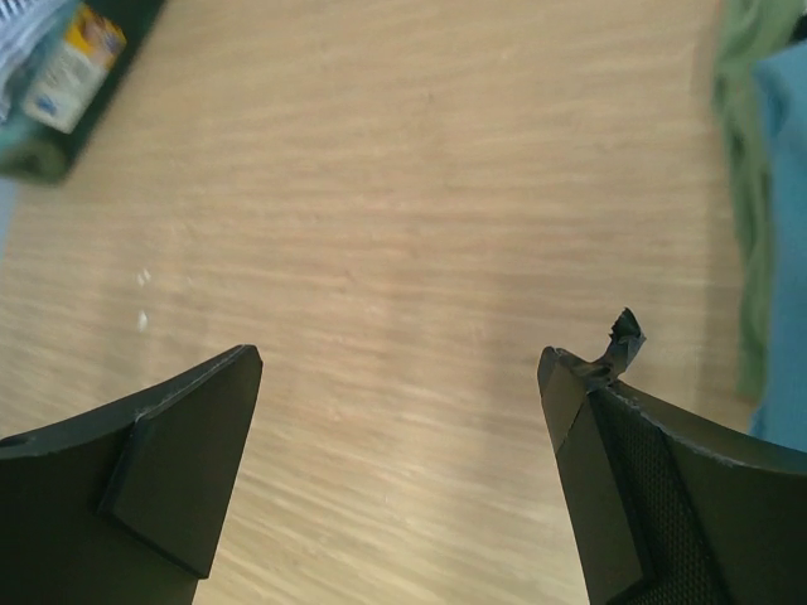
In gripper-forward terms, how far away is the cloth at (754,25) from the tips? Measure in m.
Approx. 0.179 metres.
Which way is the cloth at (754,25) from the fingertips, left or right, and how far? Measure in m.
Estimate: 0.175 metres to the right.
